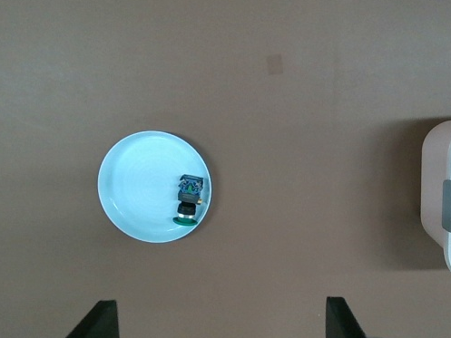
the blue plate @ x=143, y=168 left-right relation to gripper: left
camera depth of the blue plate: 57 cm
wrist frame vert delta from the gripper axis to the blue plate: 3 cm up
